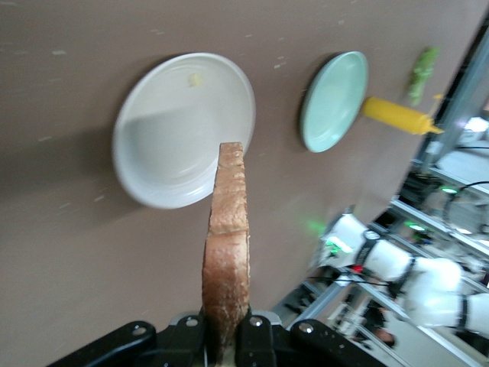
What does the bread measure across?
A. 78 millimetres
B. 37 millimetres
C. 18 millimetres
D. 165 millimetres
C
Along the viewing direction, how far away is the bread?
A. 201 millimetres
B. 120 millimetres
B
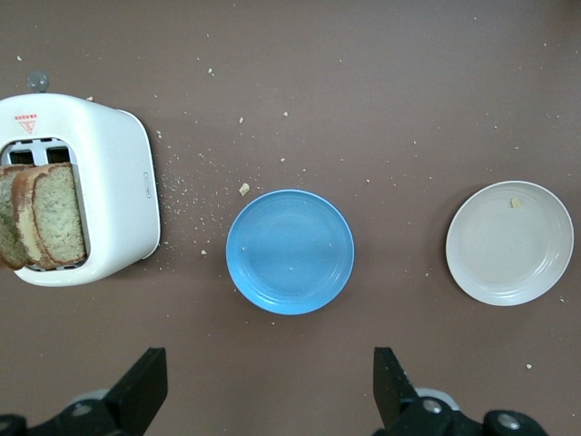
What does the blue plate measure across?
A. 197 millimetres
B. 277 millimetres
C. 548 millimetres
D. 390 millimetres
A
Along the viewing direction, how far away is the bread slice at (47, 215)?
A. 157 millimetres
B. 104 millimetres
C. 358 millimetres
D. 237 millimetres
C
